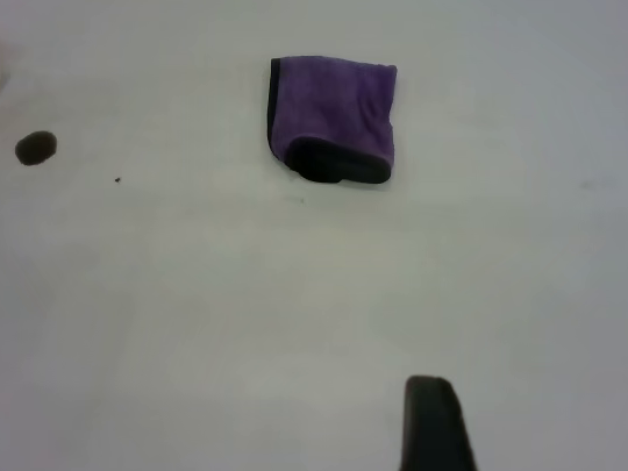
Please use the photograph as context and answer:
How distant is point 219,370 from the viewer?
49.0 centimetres

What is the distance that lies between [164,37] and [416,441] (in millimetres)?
614

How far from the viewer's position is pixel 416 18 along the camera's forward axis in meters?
0.66

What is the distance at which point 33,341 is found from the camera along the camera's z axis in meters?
0.50

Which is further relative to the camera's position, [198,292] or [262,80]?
[262,80]

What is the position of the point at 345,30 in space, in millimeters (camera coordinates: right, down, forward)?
(30, -190, 657)

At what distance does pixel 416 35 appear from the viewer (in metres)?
0.65

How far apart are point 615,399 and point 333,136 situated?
278mm

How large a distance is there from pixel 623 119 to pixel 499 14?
0.15 meters

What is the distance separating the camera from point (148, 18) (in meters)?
0.67

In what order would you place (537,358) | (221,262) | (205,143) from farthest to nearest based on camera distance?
(205,143), (221,262), (537,358)

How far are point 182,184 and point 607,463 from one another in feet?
1.20

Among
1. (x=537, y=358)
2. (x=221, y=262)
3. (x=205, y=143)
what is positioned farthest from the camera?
(x=205, y=143)

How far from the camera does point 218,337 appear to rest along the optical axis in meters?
0.50

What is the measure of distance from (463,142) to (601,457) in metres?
0.26

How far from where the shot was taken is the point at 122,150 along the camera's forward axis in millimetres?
590

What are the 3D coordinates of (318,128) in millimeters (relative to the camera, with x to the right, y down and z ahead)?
(3, -88, 577)

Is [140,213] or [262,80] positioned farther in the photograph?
[262,80]

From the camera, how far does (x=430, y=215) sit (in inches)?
21.69

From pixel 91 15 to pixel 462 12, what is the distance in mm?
350

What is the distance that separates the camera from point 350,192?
0.56 meters

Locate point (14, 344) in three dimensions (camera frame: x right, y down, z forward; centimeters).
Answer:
(-21.2, 7.8, 50.2)

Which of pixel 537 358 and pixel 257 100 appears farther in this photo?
pixel 257 100
